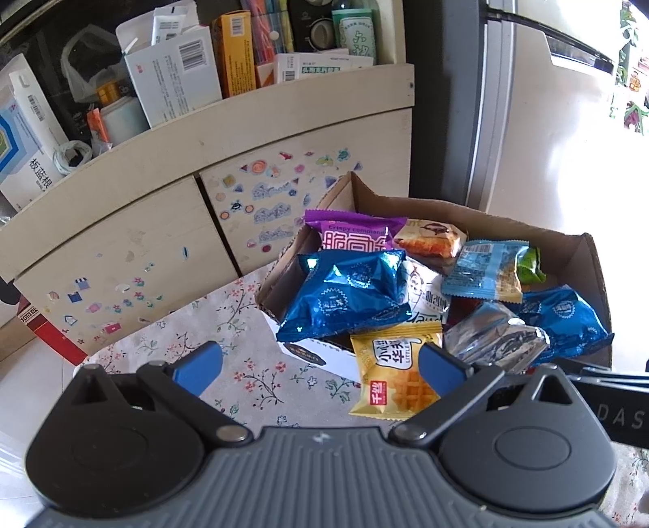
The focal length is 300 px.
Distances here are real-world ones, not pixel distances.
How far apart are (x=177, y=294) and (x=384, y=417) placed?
28.9cm

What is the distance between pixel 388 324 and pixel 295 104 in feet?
0.74

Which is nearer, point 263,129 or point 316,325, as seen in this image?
point 316,325

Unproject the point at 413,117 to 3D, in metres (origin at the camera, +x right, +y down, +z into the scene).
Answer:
(0.147, -0.245, 0.418)

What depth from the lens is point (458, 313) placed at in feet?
0.81

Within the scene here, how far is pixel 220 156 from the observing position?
0.27 metres

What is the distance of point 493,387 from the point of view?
76 millimetres

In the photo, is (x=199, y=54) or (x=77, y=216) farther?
(x=77, y=216)

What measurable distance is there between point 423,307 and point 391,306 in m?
0.06

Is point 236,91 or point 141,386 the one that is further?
point 236,91

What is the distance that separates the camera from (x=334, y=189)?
30.8 cm

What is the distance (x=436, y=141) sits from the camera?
414 mm

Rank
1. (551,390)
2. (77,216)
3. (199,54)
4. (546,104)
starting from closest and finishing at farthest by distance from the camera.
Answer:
1. (551,390)
2. (199,54)
3. (77,216)
4. (546,104)

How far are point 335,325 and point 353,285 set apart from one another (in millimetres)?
29

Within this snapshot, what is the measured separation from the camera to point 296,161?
309mm

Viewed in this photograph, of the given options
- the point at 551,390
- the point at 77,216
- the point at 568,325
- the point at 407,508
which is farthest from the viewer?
the point at 77,216

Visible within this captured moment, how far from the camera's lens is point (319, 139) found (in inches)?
11.97

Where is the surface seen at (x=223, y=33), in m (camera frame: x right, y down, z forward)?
(-0.092, -0.227, 0.209)

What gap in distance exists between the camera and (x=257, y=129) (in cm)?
26.7

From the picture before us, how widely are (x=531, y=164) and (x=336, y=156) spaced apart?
0.29 m

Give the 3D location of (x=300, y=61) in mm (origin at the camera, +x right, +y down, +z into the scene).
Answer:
(-20, -210, 246)

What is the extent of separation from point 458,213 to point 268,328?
0.24 m

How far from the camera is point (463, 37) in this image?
262 mm
